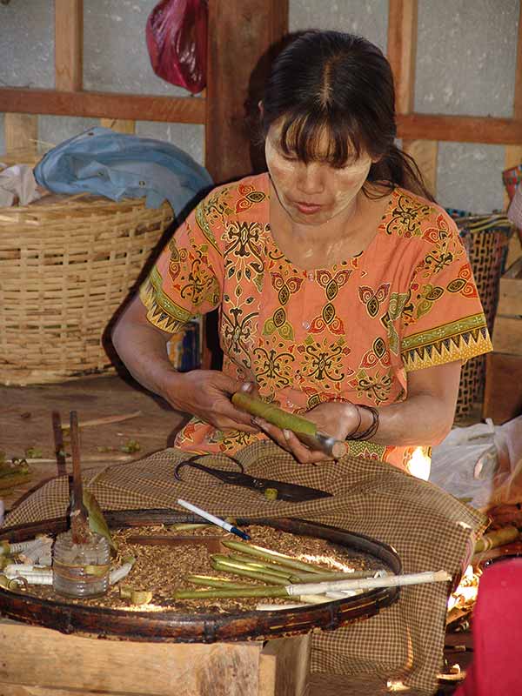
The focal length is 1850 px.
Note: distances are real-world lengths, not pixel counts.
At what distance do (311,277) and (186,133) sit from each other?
6482 millimetres

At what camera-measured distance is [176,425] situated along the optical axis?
8.11 meters

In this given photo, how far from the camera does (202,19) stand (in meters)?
9.92

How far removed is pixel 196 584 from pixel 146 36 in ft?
24.8

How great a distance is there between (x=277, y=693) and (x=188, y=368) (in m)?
6.26

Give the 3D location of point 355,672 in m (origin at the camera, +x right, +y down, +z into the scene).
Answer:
(0.21, 0.71, 4.04)

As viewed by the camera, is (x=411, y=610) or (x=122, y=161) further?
(x=122, y=161)

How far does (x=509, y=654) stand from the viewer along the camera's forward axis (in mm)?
1947

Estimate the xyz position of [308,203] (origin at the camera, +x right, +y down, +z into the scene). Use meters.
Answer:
(0.11, -0.32, 4.11)

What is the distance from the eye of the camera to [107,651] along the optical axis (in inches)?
126

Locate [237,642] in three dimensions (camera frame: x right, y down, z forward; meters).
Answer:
(-0.04, 0.49, 3.05)

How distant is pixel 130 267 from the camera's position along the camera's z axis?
30.2 ft

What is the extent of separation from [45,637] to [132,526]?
0.58 meters

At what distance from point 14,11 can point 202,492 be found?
7530mm

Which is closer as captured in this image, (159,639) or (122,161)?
(159,639)

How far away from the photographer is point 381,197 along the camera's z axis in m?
4.44

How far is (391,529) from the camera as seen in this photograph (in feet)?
12.8

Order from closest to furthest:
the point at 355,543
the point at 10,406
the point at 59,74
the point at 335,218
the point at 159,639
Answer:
1. the point at 159,639
2. the point at 355,543
3. the point at 335,218
4. the point at 10,406
5. the point at 59,74

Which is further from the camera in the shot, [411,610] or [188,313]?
[188,313]

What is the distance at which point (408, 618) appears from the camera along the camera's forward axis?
153 inches

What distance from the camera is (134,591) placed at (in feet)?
10.5

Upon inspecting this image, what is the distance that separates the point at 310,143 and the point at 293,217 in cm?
38

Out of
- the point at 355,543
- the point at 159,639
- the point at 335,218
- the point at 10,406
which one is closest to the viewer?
the point at 159,639
